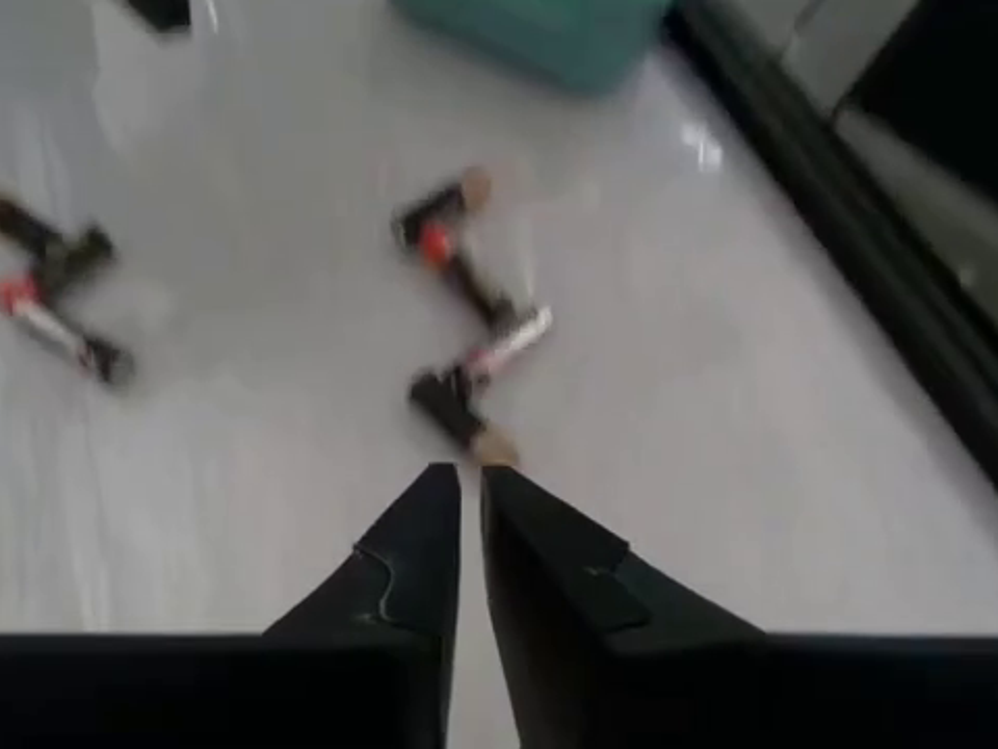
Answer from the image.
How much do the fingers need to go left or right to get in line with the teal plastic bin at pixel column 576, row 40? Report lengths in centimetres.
7.0 to the right
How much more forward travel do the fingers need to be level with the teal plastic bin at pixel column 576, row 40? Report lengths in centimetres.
24.8
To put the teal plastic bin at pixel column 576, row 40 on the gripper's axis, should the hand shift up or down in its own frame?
up
